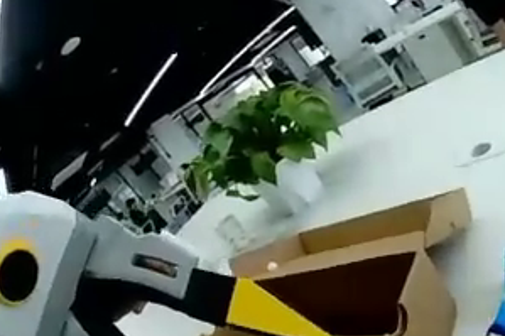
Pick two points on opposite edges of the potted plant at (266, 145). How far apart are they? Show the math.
Actual size ≈ 23.4 cm
Edge pixels: (208, 127), (308, 158)
Apparent size = sqrt((308 - 208)^2 + (158 - 127)^2) = 105 px
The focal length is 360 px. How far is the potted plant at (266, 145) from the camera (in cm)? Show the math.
Depth = focal length * actual size / apparent size = 360 * 23.4 / 105 = 80.2 cm
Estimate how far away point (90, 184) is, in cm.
546.8
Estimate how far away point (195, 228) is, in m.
1.586
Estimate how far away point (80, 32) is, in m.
2.801
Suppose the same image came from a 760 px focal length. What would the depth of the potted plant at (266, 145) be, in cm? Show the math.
Depth = focal length * actual size / apparent size = 760 * 23.4 / 105 = 169.4 cm
